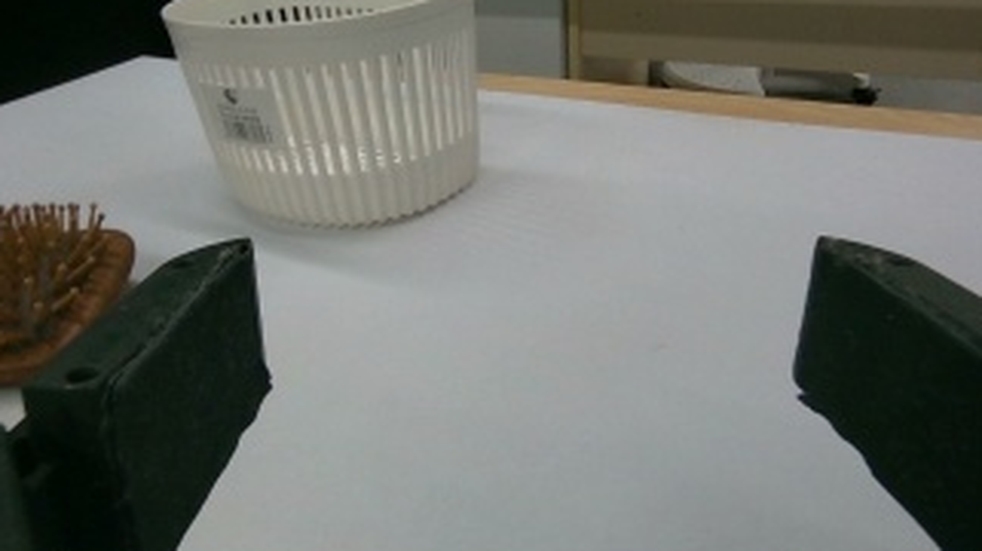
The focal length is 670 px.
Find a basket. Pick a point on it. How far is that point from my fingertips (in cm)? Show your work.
Where the fingertips would meet: at (524, 268), depth ≈ 11.2 cm
Basket: at (322, 53), depth ≈ 27.2 cm
Ahead = object depth − fingertip depth = 27.2 − 11.2 = 16.0 cm
Right of the fingertips ≈ -7.0 cm
Down from the fingertips ≈ -7.8 cm
Straight-line distance = √(ahead² + right² + down²) = √(16.0² + (-7.0)² + (-7.8)²) = 19.1 cm
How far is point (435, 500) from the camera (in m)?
0.184
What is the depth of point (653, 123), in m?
0.404
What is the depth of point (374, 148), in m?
0.299
